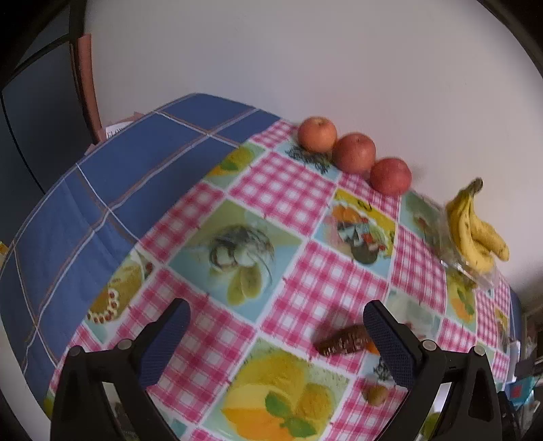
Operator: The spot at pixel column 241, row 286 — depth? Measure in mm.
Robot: It's about 213 mm away.
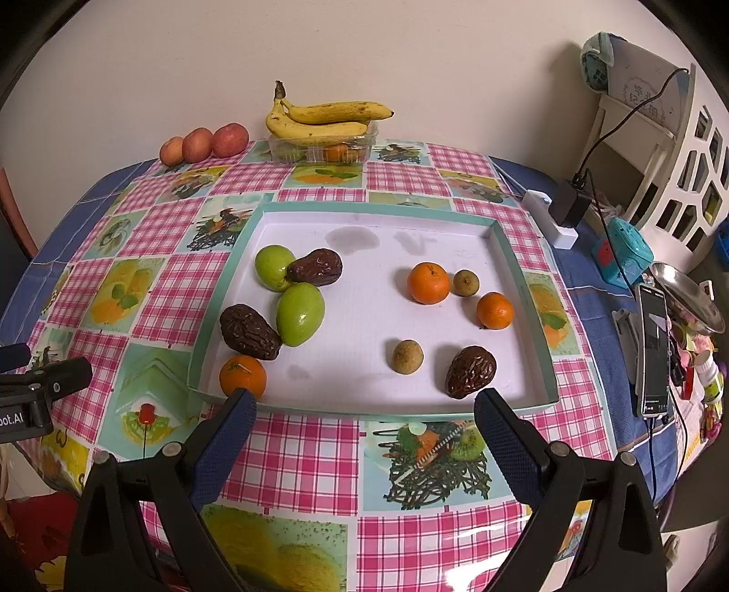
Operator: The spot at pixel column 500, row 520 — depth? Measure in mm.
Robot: It's about 144 mm away.
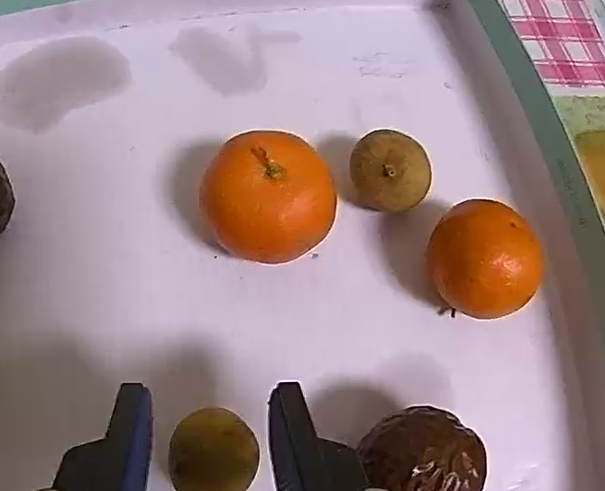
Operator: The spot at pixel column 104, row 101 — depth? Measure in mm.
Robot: It's about 195 mm away.
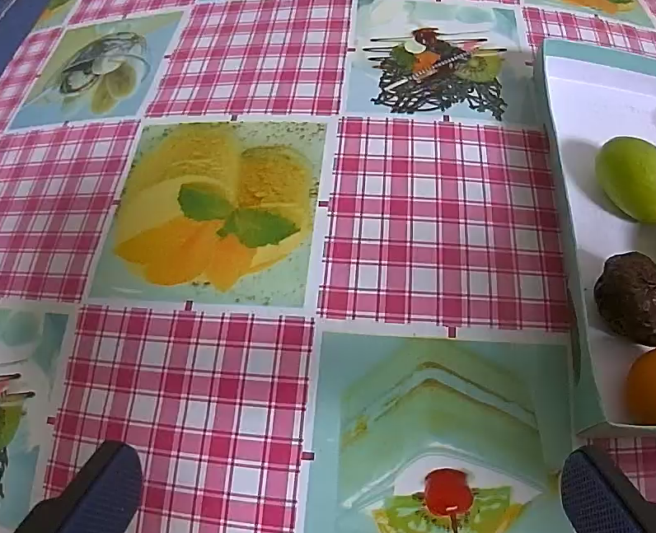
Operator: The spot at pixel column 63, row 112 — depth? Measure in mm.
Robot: It's about 310 mm away.
